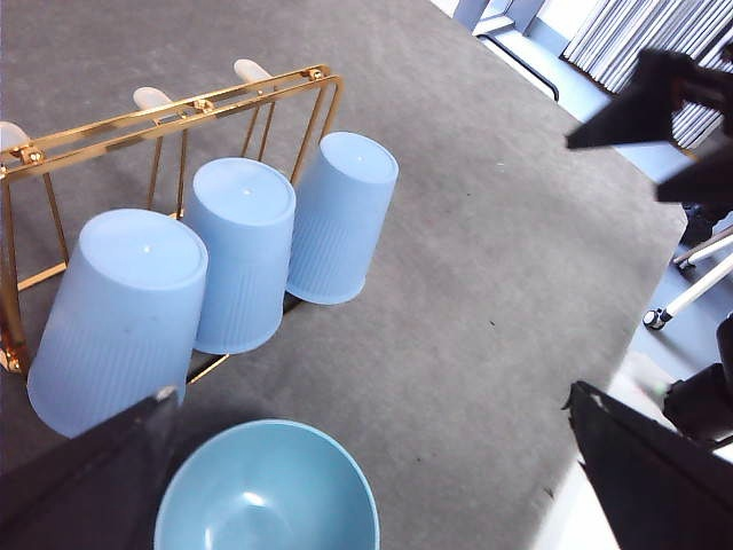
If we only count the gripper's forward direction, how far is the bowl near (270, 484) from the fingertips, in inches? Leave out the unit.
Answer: 6.2
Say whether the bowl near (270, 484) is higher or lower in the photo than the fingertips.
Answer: lower
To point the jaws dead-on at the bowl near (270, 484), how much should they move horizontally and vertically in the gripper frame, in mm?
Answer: left by 67, down by 167
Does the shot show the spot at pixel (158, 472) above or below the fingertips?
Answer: below
